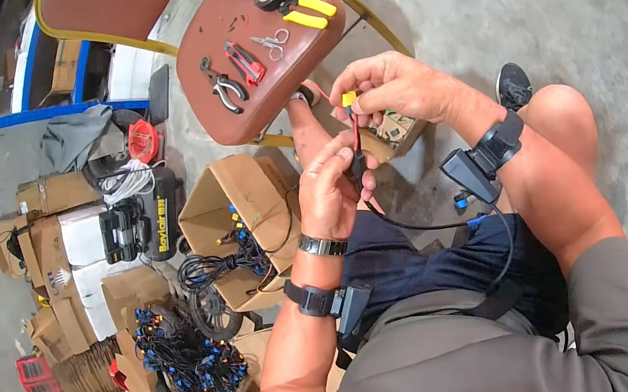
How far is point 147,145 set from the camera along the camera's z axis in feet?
4.552

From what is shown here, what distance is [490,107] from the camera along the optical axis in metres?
0.238

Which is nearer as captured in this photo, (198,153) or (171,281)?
(198,153)

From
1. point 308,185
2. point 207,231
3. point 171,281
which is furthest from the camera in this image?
point 171,281

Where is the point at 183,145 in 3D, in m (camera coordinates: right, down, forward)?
(-0.698, -0.270, 1.409)

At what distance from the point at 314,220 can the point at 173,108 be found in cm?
139.6

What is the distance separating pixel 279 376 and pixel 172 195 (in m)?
1.244

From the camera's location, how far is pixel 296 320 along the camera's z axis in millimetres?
335

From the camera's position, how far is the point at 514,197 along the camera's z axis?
0.256 m

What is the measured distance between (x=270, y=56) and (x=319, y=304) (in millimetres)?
405

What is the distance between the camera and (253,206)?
811mm

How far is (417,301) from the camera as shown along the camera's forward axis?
0.373 meters

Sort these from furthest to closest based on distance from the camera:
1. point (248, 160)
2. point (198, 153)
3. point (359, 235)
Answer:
point (198, 153) → point (248, 160) → point (359, 235)

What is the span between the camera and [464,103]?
0.248m

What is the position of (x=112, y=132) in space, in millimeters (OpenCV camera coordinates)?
(-1217, -380, 1387)

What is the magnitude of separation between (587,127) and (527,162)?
118 millimetres

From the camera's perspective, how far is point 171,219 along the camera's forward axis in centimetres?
136.9

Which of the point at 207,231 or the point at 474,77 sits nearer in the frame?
the point at 474,77

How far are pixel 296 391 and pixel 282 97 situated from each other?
0.471 meters

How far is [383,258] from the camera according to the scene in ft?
1.697

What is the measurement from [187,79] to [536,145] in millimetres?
691

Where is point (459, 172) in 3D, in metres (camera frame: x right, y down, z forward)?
(0.153, -0.027, 0.280)
